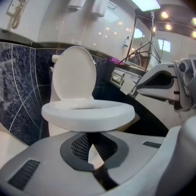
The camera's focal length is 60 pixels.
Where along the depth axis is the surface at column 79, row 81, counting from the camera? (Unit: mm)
Somewhere near 457 millimeters.

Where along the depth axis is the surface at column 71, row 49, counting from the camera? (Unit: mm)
Somewhere near 325 millimeters.

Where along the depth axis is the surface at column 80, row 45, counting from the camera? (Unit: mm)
Somewhere near 453 millimeters.

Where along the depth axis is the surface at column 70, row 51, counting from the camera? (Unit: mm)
Somewhere near 329 millimeters.

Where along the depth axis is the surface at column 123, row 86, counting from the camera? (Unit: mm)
Somewhere near 523 millimeters.

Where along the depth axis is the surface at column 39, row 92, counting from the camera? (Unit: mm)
Somewhere near 507 millimeters.

